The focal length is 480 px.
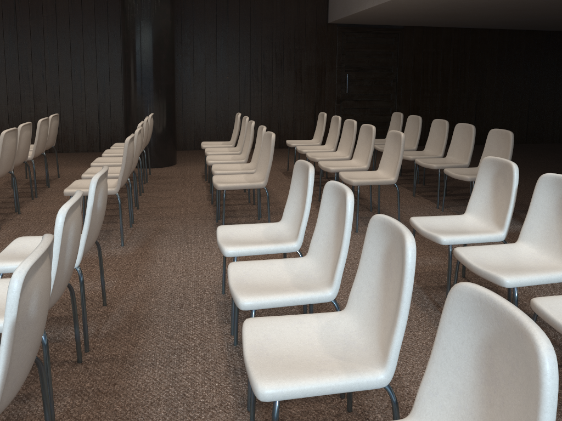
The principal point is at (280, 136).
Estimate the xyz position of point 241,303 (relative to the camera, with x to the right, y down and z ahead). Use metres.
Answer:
(-0.16, 0.70, 2.00)

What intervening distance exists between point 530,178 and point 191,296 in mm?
5594

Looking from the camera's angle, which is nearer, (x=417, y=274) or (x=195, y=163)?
(x=417, y=274)

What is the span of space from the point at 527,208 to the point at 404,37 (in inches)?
207

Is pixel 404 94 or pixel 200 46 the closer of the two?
pixel 200 46

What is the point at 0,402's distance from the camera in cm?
129

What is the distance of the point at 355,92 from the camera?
31.8ft

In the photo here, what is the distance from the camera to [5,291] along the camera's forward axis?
2089 millimetres

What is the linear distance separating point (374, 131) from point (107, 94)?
18.2ft

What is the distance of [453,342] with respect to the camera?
123 centimetres

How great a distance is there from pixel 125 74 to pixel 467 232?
573 cm

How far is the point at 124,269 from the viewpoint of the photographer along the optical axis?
348cm

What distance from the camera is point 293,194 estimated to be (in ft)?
9.89

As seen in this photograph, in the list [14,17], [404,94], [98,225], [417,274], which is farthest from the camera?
[404,94]

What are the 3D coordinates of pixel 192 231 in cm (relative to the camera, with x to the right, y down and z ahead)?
(-80, 86, 436)

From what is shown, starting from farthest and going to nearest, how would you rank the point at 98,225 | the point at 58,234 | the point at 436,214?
1. the point at 436,214
2. the point at 98,225
3. the point at 58,234

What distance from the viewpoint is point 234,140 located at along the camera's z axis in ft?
21.4

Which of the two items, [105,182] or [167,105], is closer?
[105,182]

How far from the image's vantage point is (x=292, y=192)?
3030 millimetres

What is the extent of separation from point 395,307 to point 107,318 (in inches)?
74.1

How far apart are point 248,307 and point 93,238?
102 cm

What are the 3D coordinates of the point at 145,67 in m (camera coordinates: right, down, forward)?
(-2.00, -1.02, 7.12)

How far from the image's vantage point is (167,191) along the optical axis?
5.89 m
